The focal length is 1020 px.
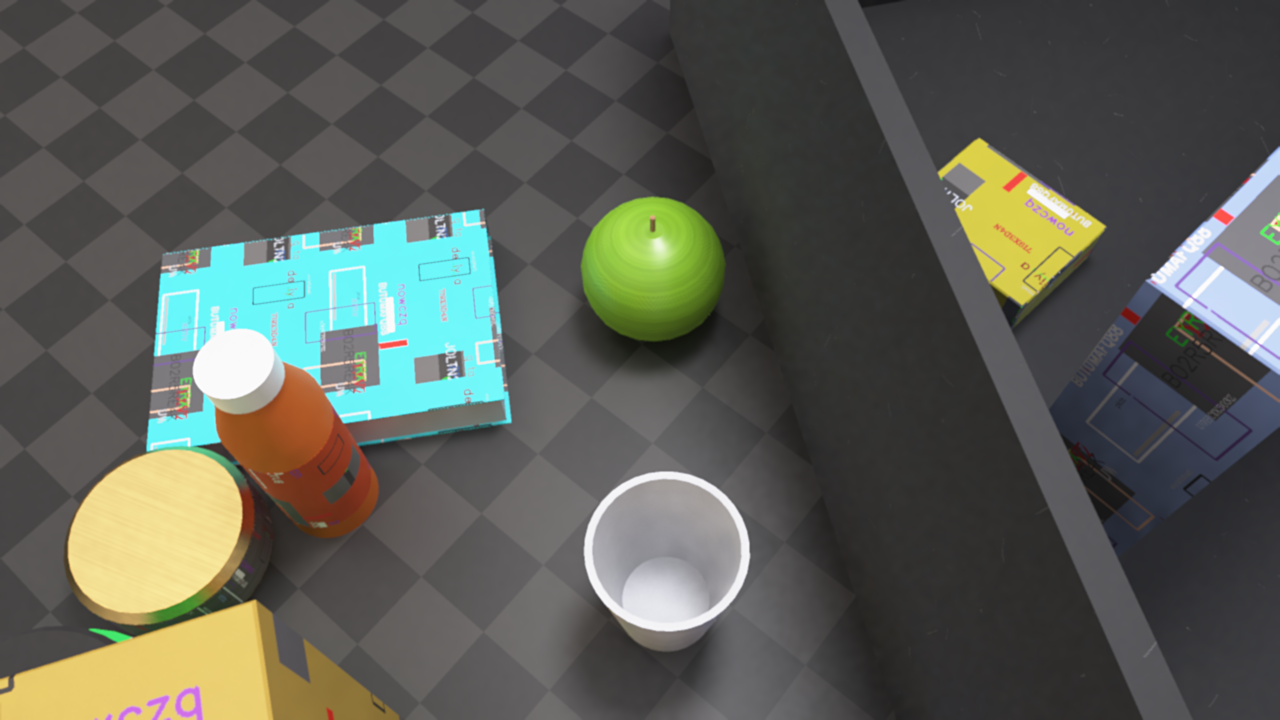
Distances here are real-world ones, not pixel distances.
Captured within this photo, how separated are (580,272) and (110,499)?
0.26 metres

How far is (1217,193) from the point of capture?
0.58m

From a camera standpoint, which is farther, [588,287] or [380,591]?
[588,287]

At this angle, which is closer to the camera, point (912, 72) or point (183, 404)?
point (183, 404)

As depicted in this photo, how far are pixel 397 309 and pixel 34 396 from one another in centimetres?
19.8

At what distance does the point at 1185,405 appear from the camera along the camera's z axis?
0.32m

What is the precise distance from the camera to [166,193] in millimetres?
597

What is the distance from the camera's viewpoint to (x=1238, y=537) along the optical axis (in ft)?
1.58

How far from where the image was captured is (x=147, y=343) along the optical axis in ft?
1.80

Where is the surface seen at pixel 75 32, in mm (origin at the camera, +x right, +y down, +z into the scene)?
(-367, -213, 663)

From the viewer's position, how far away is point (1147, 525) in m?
0.37

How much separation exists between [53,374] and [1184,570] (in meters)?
0.57

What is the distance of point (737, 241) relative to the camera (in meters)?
0.57

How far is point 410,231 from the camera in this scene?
1.794ft

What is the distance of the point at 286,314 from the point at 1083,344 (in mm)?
414

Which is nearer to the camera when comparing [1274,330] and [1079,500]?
[1079,500]

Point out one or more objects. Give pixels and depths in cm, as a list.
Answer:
- cup (666, 557): 48.1 cm
- box (1017, 227): 53.7 cm

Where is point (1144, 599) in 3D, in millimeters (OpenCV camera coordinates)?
(232, 110, 468)
